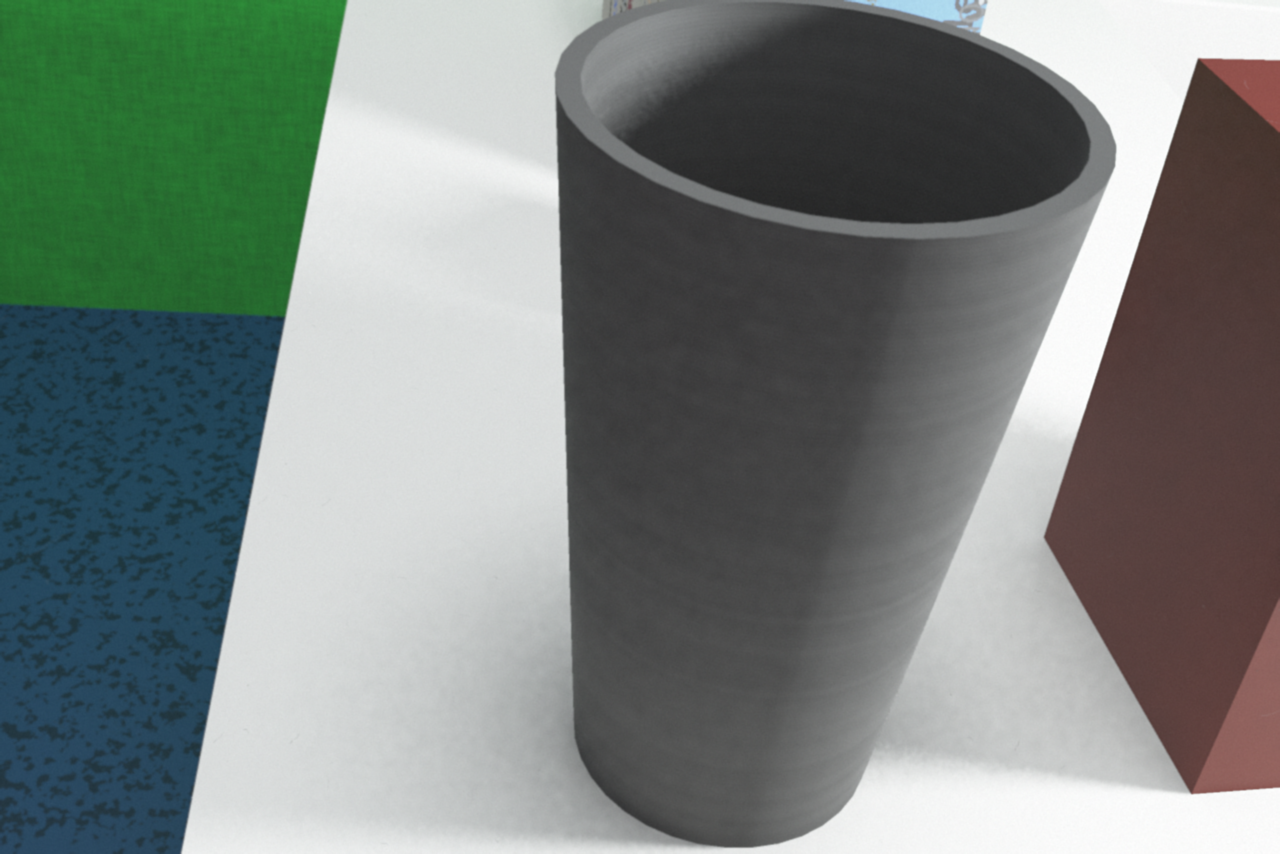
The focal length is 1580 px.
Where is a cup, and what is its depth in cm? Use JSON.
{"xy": [788, 375], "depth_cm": 17.0}
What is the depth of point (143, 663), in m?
0.80
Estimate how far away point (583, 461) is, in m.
0.20
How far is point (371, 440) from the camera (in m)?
0.30
